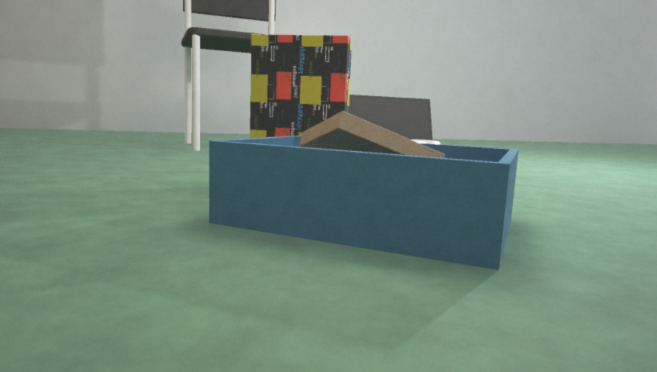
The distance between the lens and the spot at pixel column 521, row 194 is 107 cm.
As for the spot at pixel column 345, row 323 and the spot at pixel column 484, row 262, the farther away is the spot at pixel column 484, row 262.
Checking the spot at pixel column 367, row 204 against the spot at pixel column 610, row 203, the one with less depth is the spot at pixel column 367, row 204.
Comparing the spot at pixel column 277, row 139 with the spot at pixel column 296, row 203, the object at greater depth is the spot at pixel column 277, row 139.
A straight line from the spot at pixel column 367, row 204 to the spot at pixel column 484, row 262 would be 15 cm long.
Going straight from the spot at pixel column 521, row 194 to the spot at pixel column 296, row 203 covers 66 cm.
